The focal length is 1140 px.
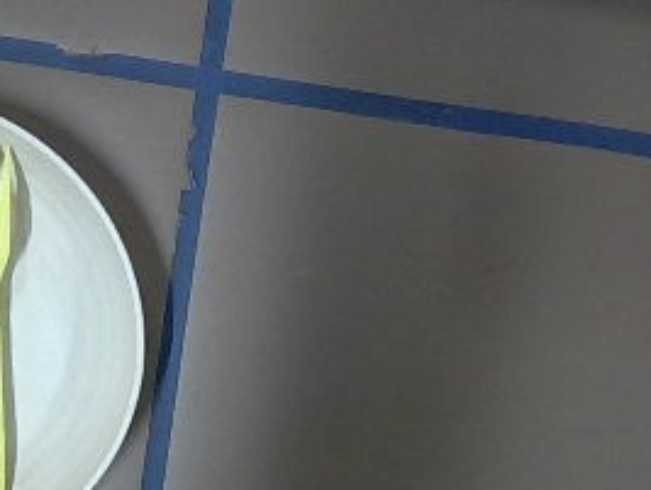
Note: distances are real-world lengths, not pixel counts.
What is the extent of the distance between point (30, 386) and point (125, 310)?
0.056m

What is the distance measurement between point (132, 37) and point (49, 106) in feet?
0.148

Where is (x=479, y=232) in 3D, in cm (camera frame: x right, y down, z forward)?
(6.5, -0.5, 48.9)

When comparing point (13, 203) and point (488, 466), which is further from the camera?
point (488, 466)

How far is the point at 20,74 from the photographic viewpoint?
1.565 ft

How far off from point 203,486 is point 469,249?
0.156 metres

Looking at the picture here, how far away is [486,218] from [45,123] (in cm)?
19.0

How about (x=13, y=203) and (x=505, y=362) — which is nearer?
(x=13, y=203)

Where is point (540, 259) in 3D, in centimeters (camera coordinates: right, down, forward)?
(9.2, 0.6, 49.1)

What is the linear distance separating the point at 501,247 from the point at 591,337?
57 millimetres

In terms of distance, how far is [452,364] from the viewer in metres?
0.495

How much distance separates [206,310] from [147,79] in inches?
3.96

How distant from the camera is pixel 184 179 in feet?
1.586

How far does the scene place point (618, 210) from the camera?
0.489 m

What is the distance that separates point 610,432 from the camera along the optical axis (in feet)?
1.643

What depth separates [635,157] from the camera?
0.487m

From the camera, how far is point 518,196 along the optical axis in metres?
0.487

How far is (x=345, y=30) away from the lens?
478 mm

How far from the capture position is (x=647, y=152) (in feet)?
1.596

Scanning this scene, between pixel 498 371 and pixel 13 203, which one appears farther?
pixel 498 371

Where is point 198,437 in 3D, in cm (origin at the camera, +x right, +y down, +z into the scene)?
(-5.6, 8.5, 49.6)
